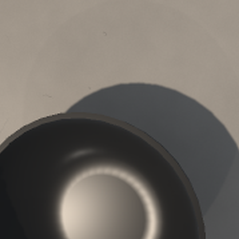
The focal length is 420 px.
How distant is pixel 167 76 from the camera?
0.759ft

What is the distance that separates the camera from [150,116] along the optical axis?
0.777 feet

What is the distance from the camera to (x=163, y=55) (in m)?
0.231

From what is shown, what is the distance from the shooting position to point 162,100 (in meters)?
0.234

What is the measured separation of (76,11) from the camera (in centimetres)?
24.5

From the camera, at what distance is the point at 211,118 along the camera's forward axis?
22.6 cm

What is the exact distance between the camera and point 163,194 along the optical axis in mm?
231
